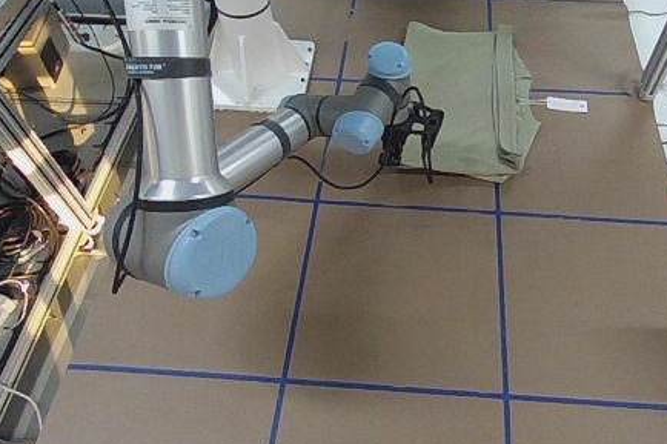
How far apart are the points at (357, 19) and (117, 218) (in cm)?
110.3
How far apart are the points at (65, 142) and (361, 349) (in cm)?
186.7
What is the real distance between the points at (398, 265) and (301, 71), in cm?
61.8
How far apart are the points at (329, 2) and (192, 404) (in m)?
1.188
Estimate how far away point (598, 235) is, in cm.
120.0
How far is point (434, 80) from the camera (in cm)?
145.6
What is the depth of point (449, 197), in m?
1.258
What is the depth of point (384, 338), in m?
1.063
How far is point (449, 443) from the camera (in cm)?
95.8
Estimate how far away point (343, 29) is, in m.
1.593
